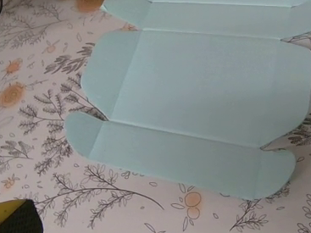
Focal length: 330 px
depth to the box blank at 217,46 (centimetres): 31
the box blank at 217,46 side relative to gripper (left/right): right
